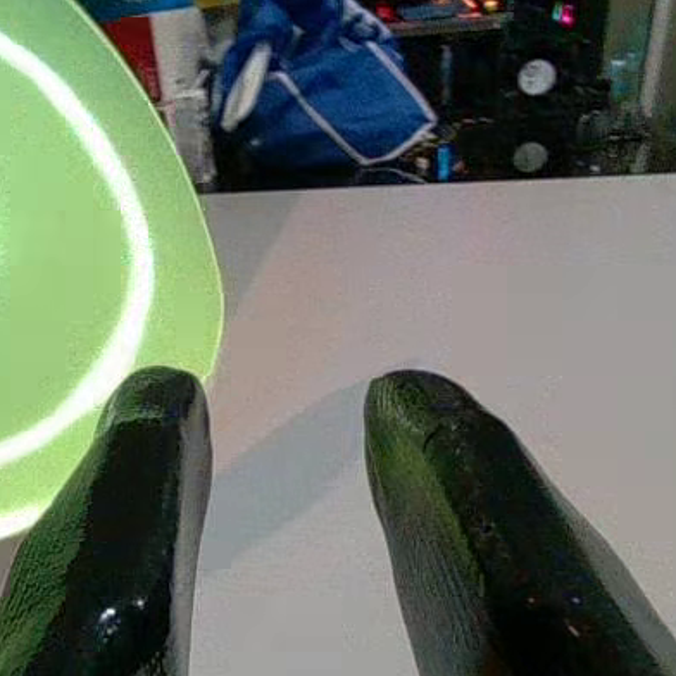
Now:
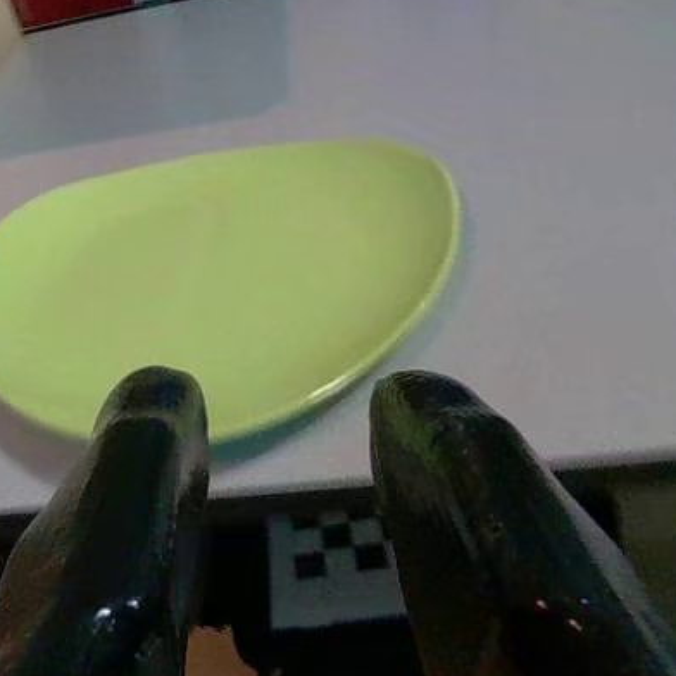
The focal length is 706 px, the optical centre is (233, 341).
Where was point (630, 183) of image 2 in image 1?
hidden
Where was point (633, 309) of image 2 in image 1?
[402, 668]
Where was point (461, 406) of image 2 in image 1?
on the gripper
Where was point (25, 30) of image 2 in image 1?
hidden
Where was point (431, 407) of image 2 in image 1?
on the gripper
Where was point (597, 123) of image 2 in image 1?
hidden
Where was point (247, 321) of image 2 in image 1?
hidden
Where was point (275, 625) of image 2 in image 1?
out of view
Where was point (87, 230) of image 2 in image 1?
hidden
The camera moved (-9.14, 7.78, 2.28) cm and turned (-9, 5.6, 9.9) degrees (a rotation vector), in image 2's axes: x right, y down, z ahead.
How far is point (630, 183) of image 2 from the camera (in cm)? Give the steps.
Match in image 1: hidden, so can't triangulate
Depth ≈ 30.8 cm
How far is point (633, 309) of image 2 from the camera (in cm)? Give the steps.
Match in image 1: (402, 668)
Lens distortion: small
With the camera's turn undone = (402, 668) rotated by (9, -5.6, -9.9) degrees = (364, 512)
Disparity in x = 364 - 633 = -269 px
Pixels from centre = 364 - 233 = 131 px
Depth = (focal length × move right - pixels from centre × move ahead) / disparity = (706 × (-9.14) - 131 × 2.28) / (-269) = (-6452.84 - 298.68) / (-269) = -6751.52 / (-269) = 25.1 cm
